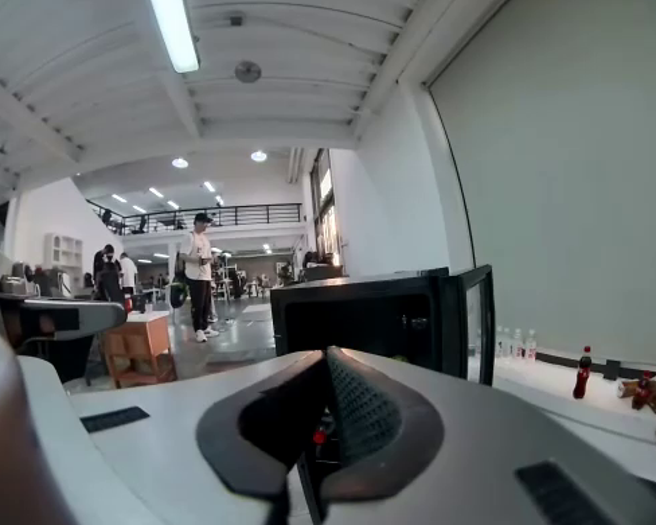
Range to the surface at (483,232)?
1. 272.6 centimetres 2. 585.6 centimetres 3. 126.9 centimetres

3

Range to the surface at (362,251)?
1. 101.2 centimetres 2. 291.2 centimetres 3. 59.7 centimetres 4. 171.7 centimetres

2

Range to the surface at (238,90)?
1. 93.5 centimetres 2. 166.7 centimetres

2

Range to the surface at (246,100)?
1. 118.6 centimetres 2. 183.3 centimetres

2

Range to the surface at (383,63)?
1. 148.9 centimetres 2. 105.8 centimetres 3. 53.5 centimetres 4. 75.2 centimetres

1

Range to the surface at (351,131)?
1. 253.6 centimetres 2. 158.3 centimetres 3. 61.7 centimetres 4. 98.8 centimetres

1

